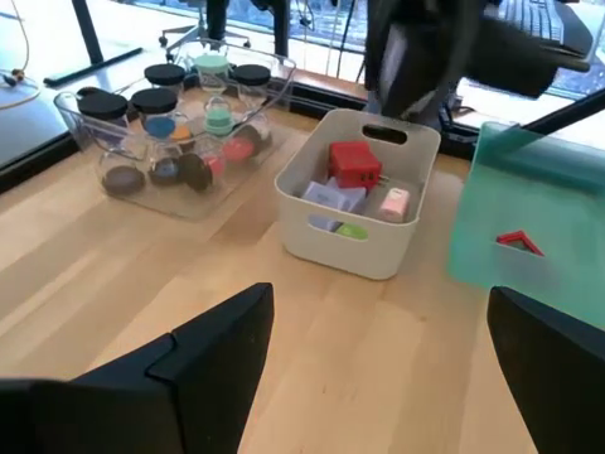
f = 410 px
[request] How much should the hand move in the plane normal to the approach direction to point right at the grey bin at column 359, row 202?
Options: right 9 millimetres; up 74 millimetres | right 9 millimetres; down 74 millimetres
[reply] right 9 millimetres; down 74 millimetres
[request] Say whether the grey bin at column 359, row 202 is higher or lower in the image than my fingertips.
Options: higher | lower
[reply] higher
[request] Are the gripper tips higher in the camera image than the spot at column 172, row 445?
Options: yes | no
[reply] yes
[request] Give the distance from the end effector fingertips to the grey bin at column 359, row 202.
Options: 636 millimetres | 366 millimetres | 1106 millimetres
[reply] 366 millimetres
